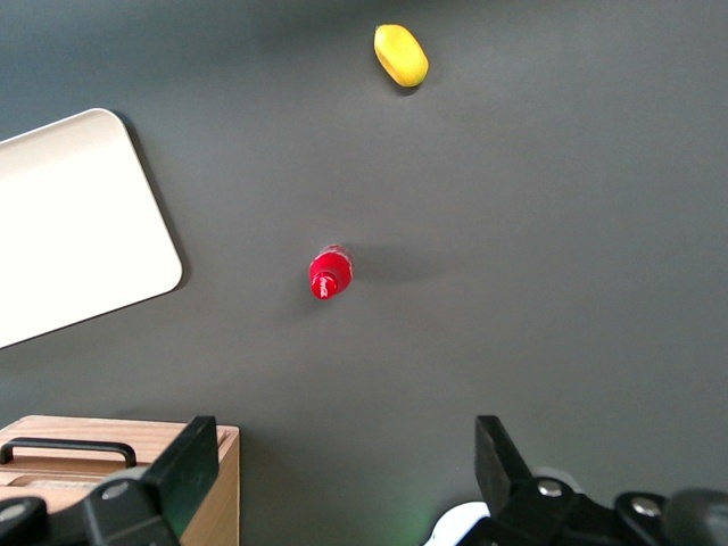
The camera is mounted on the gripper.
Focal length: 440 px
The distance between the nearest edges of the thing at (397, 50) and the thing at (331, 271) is 22.7 cm.
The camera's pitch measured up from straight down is 10°.
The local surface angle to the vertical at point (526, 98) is 90°.
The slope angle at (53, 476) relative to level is 78°.
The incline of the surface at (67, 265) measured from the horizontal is 0°.
